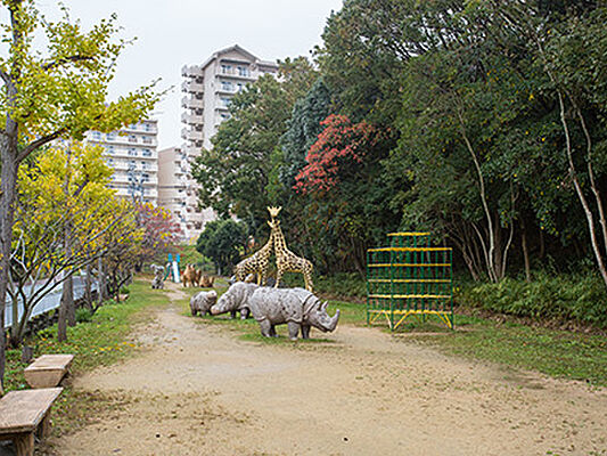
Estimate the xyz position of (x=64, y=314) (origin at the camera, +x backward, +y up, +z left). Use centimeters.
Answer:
(-1165, -177, 492)

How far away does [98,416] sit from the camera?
5955 millimetres

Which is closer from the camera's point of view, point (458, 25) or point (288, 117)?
point (458, 25)

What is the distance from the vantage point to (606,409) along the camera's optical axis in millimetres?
6329

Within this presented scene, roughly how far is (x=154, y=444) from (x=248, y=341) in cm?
702

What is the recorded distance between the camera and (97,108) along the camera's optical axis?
6960 mm

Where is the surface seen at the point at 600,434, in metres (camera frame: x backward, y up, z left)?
(-5.40, -1.97, -2.84)

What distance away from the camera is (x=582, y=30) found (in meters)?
11.2

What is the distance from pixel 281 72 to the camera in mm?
32407

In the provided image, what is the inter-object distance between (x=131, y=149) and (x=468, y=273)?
63523 mm

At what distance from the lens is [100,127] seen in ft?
23.2

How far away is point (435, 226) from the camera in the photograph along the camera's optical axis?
17.8 meters

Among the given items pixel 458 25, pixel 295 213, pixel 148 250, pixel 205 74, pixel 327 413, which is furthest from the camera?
pixel 205 74

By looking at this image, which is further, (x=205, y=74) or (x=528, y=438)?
(x=205, y=74)

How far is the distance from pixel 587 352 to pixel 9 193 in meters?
9.67

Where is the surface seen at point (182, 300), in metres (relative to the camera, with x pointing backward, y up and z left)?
(-26.12, -3.34, 5.57)

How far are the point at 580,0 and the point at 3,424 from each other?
49.6 ft

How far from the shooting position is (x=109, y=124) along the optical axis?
708 centimetres

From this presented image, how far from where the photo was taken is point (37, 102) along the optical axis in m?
6.59

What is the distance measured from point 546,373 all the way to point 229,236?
3909 cm

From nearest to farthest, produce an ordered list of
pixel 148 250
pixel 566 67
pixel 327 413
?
1. pixel 327 413
2. pixel 566 67
3. pixel 148 250

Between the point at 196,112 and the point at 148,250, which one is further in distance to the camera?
the point at 196,112

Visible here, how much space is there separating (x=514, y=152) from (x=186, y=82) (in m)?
62.4
